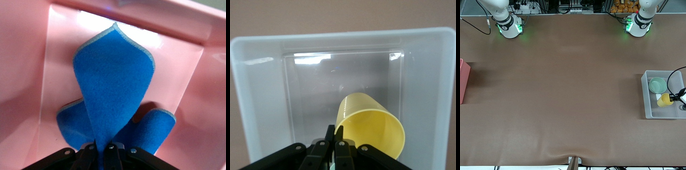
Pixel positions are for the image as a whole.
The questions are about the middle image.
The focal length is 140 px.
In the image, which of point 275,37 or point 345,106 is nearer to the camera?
point 275,37

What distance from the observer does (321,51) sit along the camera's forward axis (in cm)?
23.9

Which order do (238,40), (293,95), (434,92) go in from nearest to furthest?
1. (238,40)
2. (434,92)
3. (293,95)

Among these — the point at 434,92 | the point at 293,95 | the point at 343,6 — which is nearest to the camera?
the point at 434,92

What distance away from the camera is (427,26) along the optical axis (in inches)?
9.44

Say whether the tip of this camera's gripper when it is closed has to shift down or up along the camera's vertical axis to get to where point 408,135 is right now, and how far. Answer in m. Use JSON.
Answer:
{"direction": "down", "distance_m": 0.029}

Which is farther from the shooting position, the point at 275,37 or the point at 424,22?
the point at 424,22

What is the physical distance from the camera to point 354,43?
0.212 metres

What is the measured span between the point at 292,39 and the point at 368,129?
0.163 metres

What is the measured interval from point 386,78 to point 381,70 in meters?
0.018

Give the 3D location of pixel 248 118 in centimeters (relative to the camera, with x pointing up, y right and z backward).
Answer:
(-3.7, -11.3, -15.9)

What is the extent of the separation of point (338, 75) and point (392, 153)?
15.1 centimetres

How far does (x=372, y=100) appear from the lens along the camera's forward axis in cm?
18.3

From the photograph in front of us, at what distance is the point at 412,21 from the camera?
9.33 inches

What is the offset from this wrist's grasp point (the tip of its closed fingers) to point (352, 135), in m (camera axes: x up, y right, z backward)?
(-0.010, 0.023, -0.040)

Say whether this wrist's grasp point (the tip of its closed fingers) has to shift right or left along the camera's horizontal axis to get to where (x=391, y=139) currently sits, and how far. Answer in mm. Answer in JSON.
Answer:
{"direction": "right", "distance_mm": 68}

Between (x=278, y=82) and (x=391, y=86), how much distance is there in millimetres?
201

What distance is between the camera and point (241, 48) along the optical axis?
148 mm

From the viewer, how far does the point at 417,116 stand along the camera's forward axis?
0.225 metres

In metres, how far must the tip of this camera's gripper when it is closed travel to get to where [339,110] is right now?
0.035

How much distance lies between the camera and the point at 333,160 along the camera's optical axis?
0.129 metres

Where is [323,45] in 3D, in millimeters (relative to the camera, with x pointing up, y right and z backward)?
(63, -33, -213)

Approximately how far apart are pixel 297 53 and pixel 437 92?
221 millimetres

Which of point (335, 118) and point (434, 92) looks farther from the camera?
point (335, 118)

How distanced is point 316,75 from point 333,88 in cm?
3.9

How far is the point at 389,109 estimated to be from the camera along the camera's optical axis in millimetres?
265

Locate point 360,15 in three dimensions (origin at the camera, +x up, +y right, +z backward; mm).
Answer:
(122, 27, -233)
